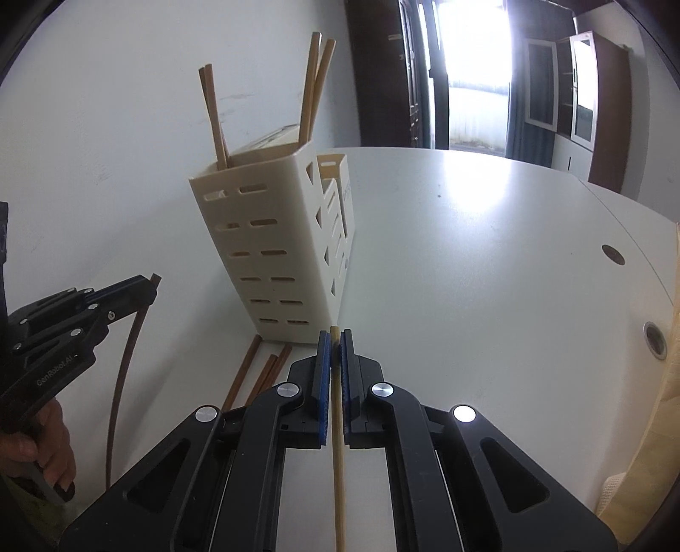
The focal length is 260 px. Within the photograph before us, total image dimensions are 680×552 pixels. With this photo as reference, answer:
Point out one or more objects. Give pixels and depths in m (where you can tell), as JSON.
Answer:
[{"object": "brown chopstick", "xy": [120, 382]}, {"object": "white table", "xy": [488, 254], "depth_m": 0.316}, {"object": "light bamboo chopstick", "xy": [338, 467]}]

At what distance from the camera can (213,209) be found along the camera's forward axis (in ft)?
0.48

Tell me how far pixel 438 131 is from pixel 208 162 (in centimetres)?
274.5

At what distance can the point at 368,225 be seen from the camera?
398mm

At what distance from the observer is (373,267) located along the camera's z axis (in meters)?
0.32

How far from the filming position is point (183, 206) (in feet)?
2.04

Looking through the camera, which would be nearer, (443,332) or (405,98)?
(443,332)

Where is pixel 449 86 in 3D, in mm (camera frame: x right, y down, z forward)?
(1234, -2168, 2160)

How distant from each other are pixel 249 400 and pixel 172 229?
0.49m

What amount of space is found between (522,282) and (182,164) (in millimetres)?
891

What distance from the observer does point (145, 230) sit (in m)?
0.58

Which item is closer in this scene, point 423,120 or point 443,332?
point 443,332

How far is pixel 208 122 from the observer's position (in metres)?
0.69

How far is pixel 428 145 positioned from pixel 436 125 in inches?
11.14

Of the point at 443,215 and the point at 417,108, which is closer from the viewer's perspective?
the point at 443,215

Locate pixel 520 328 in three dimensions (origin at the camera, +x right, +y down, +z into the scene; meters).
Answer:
(0.189, 0.053, 0.222)

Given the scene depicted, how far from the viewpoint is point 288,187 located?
0.14 meters

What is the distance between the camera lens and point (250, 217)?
15.1cm
